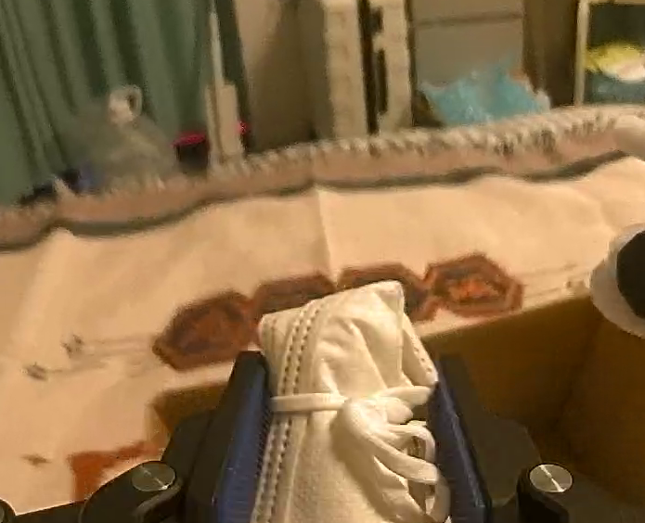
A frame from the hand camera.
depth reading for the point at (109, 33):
74 in.
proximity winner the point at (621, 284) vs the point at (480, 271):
The point at (621, 284).
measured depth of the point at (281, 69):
79 in.
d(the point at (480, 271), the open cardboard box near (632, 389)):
7 in.
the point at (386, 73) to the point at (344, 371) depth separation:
62 in.
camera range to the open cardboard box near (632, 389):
10 in.
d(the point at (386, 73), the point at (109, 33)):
41 in.
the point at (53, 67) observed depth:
74 in.
